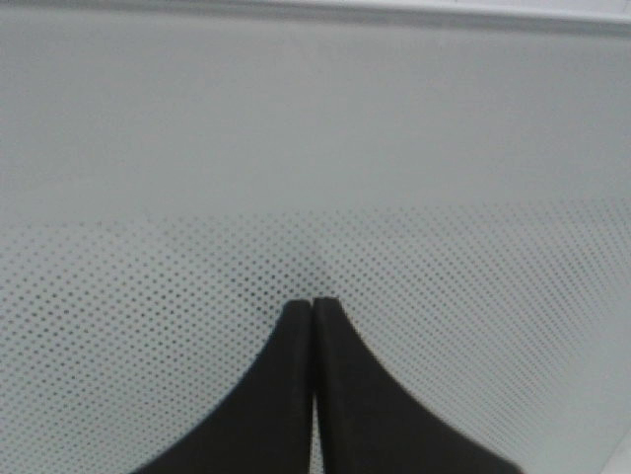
Looking through the camera, the surface at column 329, row 410 is about 7.5 centimeters away.
In this image, the depth of the surface at column 356, row 448 is roughly 6.2 centimeters.
The camera is separated from the surface at column 485, row 455 by 6.0 centimeters.
In camera coordinates, the surface at column 272, row 431 has a depth of 6.8 centimeters.
Measured from the camera, the surface at column 230, row 459 is 6.1 centimeters away.
The range from the camera to the surface at column 278, row 367 is 8.6 centimeters.
